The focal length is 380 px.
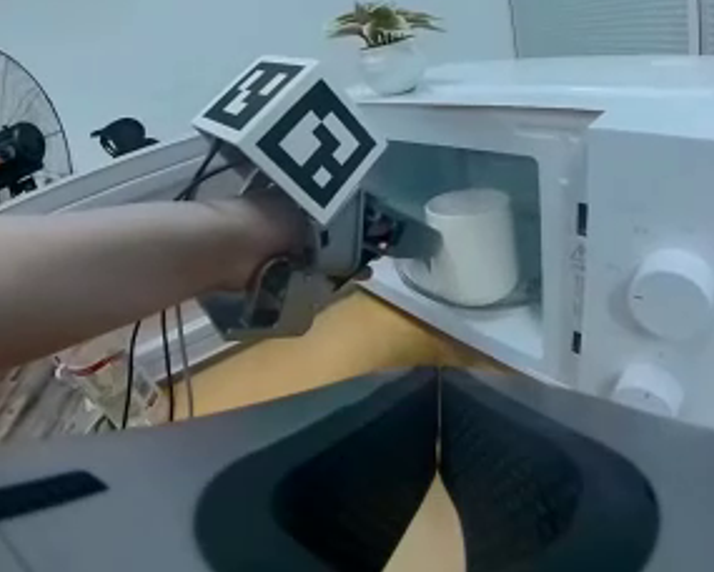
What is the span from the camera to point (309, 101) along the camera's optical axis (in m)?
0.184

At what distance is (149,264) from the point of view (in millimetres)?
202

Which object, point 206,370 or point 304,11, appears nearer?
point 206,370

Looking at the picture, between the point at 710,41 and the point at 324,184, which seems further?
the point at 710,41

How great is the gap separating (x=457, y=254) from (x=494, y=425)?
0.263m

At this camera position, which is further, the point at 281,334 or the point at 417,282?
the point at 417,282

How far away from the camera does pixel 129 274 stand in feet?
0.651

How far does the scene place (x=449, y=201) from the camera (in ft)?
1.123

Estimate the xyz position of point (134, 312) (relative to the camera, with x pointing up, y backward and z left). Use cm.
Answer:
(-1.9, -21.1, 12.4)

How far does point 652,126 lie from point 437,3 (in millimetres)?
1906

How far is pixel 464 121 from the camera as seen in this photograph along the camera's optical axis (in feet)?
0.726

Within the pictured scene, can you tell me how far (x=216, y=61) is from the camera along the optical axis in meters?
1.656

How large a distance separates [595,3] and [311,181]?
51.25 inches

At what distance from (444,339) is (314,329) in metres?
0.163

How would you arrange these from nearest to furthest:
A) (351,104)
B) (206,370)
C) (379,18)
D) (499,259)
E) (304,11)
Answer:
1. (351,104)
2. (379,18)
3. (499,259)
4. (206,370)
5. (304,11)

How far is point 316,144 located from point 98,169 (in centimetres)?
26.6

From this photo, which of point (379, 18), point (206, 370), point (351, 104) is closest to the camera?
point (351, 104)

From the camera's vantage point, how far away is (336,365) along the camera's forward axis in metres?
0.430

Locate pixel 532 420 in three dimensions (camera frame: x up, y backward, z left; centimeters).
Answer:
(-3.1, -7.9, -3.7)

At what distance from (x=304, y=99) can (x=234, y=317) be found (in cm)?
14.1

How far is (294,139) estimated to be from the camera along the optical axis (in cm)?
18.7

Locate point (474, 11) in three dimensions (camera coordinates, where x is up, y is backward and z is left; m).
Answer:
(1.343, -1.478, -0.539)

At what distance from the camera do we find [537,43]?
4.181 feet
